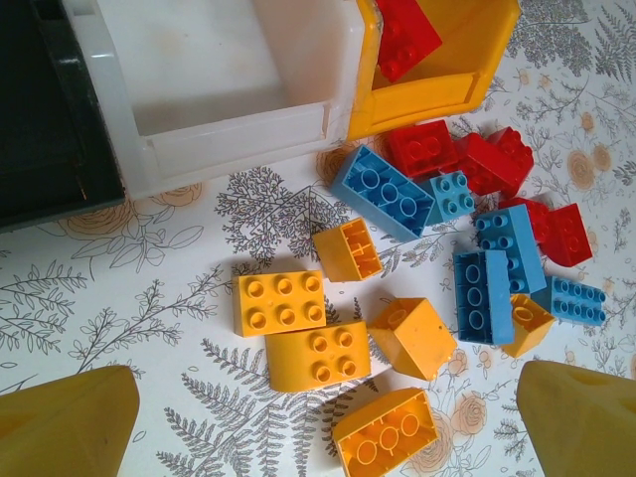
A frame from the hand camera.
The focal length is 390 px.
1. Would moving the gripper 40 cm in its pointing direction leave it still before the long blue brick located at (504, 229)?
nope
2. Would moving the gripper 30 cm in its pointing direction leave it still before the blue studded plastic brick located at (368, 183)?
nope
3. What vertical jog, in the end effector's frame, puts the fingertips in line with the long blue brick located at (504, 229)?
4.4 cm down
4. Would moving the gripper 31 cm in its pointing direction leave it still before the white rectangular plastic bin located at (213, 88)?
nope
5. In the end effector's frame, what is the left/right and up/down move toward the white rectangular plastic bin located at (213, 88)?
6.6 cm left, then 5.2 cm up
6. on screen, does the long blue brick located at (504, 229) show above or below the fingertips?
above
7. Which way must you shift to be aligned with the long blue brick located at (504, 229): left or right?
right
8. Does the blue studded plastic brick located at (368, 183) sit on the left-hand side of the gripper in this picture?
nope
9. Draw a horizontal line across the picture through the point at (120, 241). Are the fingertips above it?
nope
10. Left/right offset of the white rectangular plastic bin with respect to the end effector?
6.6 cm left
